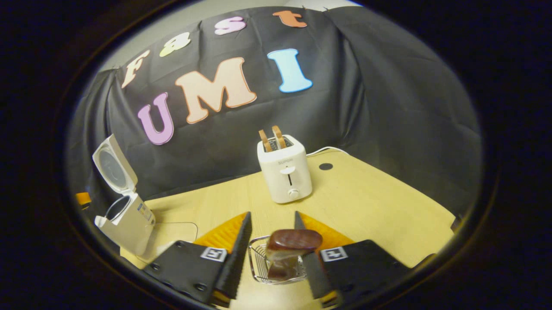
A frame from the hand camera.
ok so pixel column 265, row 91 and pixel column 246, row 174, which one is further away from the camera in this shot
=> pixel column 246, row 174
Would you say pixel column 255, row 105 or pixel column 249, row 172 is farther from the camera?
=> pixel column 249, row 172
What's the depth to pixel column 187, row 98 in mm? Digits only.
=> 517
